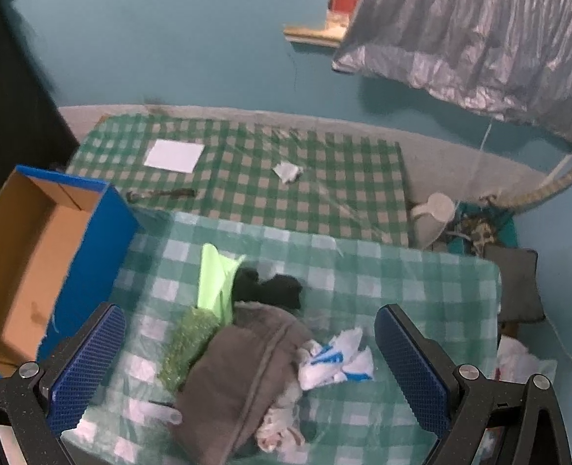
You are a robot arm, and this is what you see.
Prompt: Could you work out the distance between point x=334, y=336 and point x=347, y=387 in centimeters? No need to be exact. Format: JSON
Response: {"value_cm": 7}

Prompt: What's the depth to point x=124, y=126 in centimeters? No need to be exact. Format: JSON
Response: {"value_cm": 97}

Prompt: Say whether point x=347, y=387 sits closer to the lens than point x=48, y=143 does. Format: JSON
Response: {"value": true}

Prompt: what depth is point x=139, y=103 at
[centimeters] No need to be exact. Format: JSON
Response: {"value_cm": 96}

